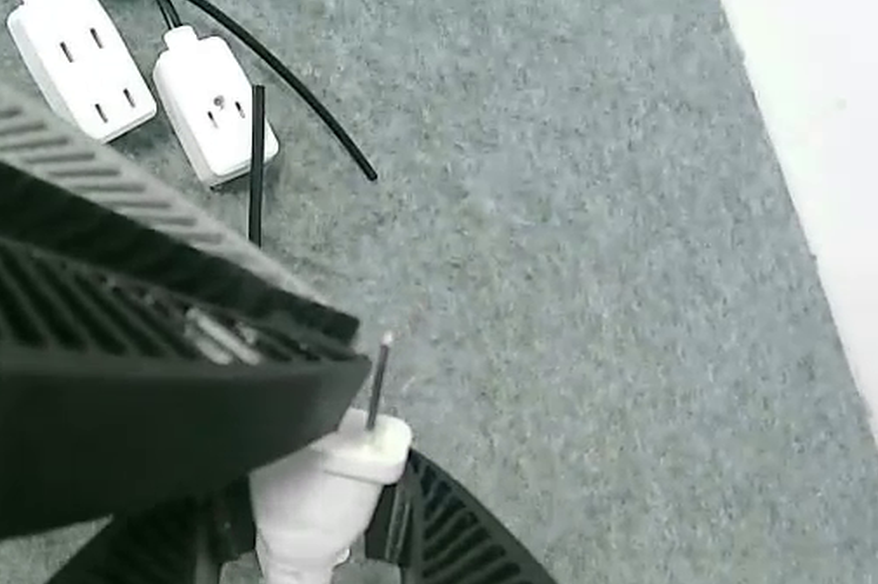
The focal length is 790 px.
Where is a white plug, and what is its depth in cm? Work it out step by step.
Position in the image: (204, 89)
Edges: (175, 28), (243, 172)
Size in pixels = √((243 - 175)² + (172 - 28)²) = 159 px
Actual size ≈ 5.6 cm
Distance from the camera = focal length × actual size / size in pixels = 790 × 5.6 / 159 = 27.8 cm
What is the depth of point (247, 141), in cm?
29.5
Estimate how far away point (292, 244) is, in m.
0.326
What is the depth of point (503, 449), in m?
0.353
